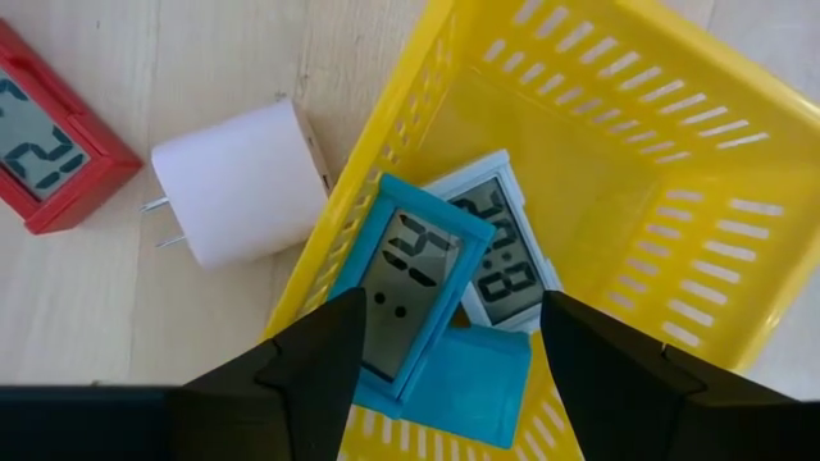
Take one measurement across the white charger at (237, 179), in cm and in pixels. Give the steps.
True span ≈ 3.9 cm
Opposite edges: (217, 125), (267, 255)
Apparent span = sqrt((267 - 217)^2 + (255 - 125)^2) = 139 px
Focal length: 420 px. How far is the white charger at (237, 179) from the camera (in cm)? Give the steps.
Depth = focal length * true span / apparent span = 420 * 3.9 / 139 = 11.8 cm
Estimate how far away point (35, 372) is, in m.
0.147
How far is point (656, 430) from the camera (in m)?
0.063
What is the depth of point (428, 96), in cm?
11.5
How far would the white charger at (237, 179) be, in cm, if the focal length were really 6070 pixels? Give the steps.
Depth = focal length * true span / apparent span = 6070 * 3.9 / 139 = 170.3 cm
